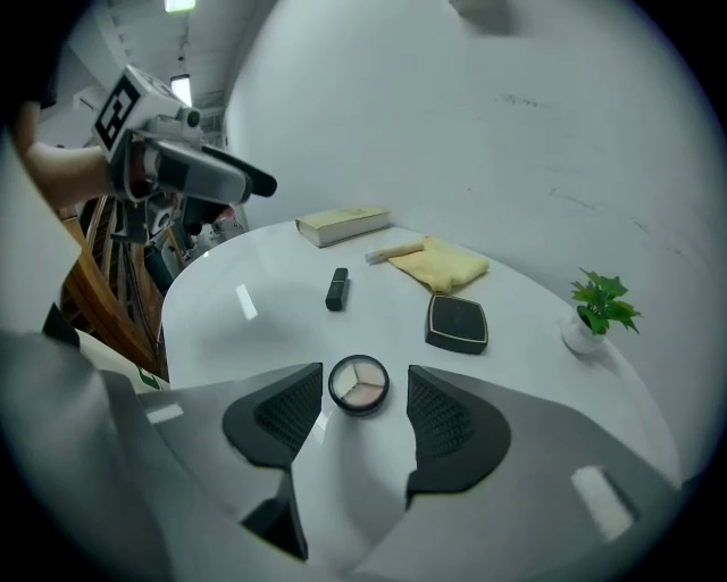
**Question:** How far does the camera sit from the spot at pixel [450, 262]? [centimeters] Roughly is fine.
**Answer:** 28 centimeters

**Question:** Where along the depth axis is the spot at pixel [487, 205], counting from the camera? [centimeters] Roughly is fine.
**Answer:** 29 centimeters

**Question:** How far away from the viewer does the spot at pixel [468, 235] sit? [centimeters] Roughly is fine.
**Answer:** 35 centimeters

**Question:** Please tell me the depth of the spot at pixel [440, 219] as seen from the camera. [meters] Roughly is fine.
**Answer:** 0.38 meters

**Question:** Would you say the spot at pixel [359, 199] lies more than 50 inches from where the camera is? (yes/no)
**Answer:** No

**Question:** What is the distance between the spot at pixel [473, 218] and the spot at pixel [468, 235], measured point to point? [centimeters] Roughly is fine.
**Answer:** 4 centimeters

